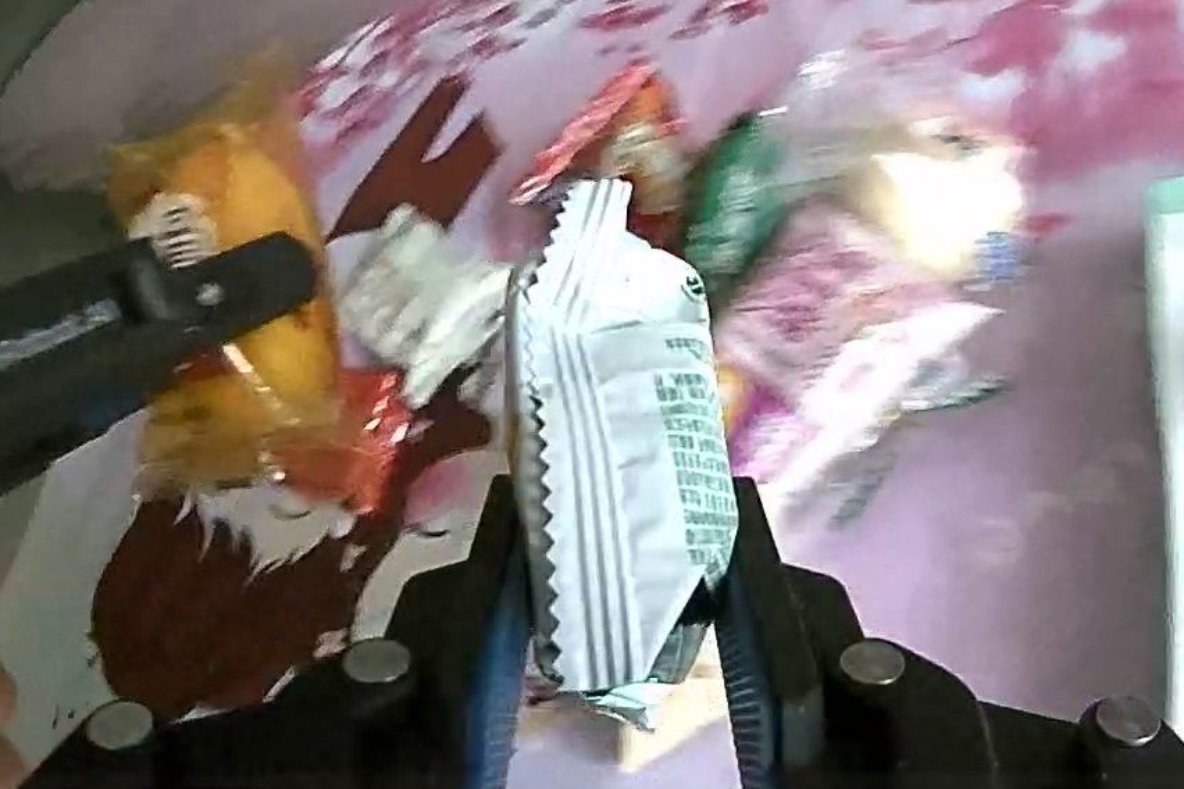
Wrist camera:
Operator: Depth estimate for the green-white packet at column 623, row 484, please. (in centimetres) Leave out the unit.
Robot: 10.1
Operator: Can the hand, opened 4 cm, get around the green-white packet at column 623, row 484? Write 1 for yes and 0 for no.
Robot: 1
